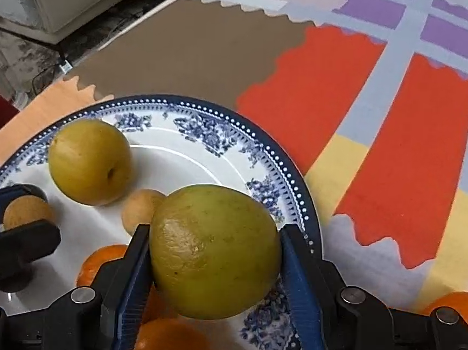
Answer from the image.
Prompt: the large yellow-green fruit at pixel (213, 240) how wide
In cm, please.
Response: 4.3 centimeters.

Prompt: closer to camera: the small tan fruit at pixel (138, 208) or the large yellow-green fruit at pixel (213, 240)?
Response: The large yellow-green fruit.

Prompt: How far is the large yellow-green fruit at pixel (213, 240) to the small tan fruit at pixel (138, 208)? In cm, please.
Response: 6.9 centimeters.

